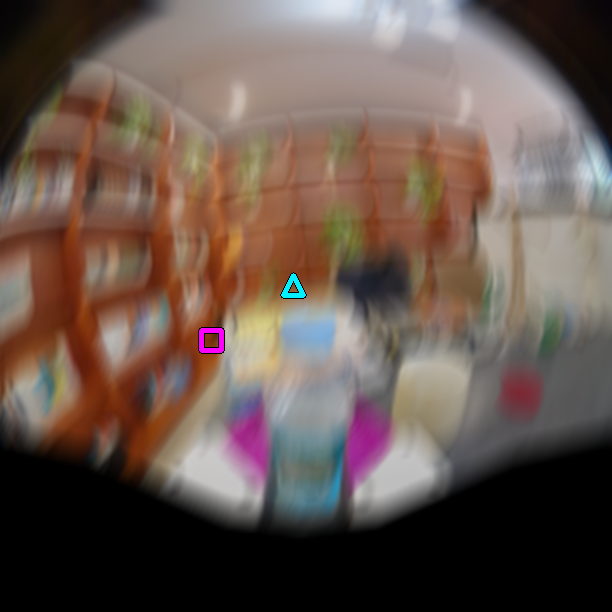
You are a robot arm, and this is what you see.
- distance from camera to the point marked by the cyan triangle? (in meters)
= 2.51
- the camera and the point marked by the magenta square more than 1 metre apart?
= yes
